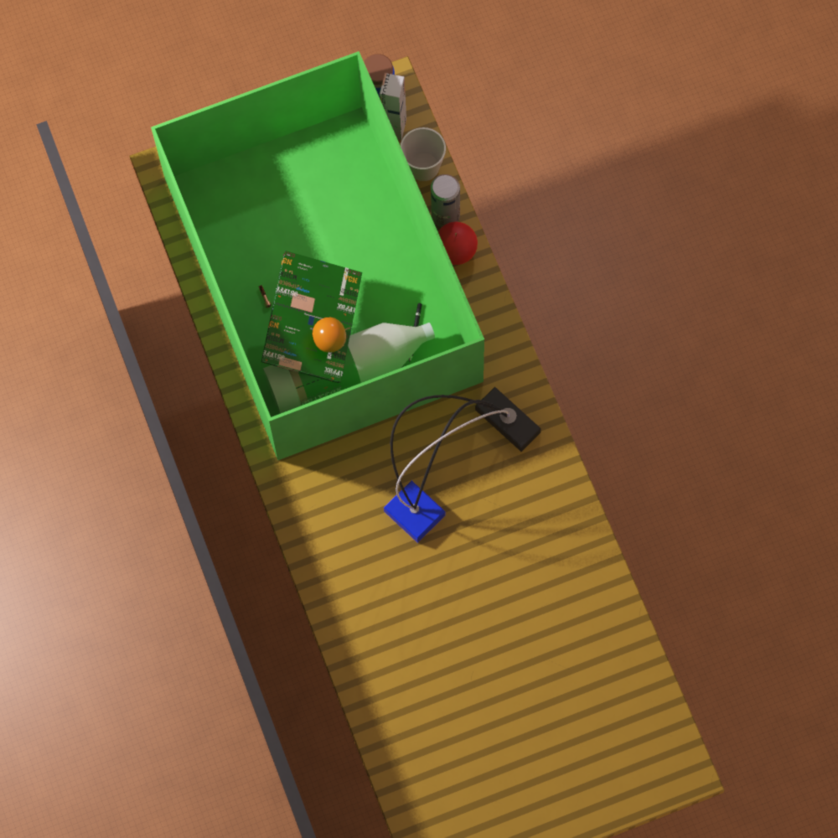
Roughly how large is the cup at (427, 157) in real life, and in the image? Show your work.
Real size ≈ 9.4 cm
Edge pixels: (415, 128), (435, 174)
Size in the image = sqrt((435 - 415)^2 + (174 - 128)^2) = 50 px
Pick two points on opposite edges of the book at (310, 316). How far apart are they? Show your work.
Real size ≈ 14.6 cm
Edge pixels: (272, 308), (351, 325)
Size in the image = sqrt((351 - 272)^2 + (325 - 308)^2) = 81 px
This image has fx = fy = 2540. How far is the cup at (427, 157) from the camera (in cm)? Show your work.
Distance = focal length * real size / size in the image = 2540 * 9.4 / 50 = 477.5 cm
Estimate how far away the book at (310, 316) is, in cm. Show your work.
Distance = focal length * real size / size in the image = 2540 * 14.6 / 81 = 457.8 cm
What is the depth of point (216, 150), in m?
4.72
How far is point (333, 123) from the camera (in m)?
4.78
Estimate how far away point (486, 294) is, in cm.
466.5
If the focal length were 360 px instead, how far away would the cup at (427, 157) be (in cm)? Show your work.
Distance = focal length * real size / size in the image = 360 * 9.4 / 50 = 67.7 cm
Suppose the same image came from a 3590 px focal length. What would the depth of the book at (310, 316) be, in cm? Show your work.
Distance = focal length * real size / size in the image = 3590 * 14.6 / 81 = 647.1 cm
